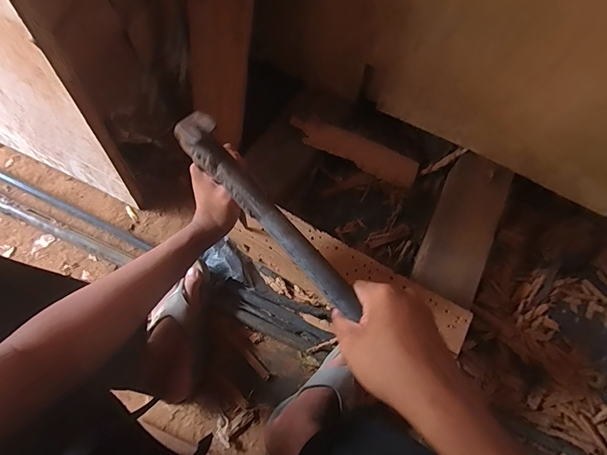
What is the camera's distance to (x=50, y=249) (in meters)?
0.823

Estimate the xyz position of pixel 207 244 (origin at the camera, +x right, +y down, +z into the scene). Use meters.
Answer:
(-0.127, 0.022, 0.486)

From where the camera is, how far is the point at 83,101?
578mm

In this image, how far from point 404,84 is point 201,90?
38.3 cm

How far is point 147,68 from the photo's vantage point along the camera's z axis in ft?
2.640

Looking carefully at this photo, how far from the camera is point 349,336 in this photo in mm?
302

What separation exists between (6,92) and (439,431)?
821 mm

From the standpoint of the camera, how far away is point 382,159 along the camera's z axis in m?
0.799

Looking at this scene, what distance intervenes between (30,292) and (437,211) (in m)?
0.724

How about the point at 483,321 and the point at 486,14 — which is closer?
the point at 486,14

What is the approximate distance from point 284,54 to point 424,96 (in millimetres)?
297

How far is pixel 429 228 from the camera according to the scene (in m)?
0.766

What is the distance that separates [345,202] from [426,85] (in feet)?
0.903

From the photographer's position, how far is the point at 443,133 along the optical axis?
0.752 m

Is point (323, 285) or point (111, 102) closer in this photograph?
point (323, 285)

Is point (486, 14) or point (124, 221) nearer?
point (486, 14)

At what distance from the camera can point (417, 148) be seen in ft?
2.805

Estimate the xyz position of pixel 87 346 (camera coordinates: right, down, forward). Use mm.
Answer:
(-233, 128, 396)

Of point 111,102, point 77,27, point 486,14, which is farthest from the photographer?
point 111,102

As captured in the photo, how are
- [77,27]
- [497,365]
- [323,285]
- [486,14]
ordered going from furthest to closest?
[497,365] → [77,27] → [486,14] → [323,285]

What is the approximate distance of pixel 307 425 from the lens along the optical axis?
0.587 m

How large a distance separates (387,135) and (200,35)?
445 mm

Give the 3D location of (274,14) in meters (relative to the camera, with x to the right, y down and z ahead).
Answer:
(-0.055, -0.409, 0.706)
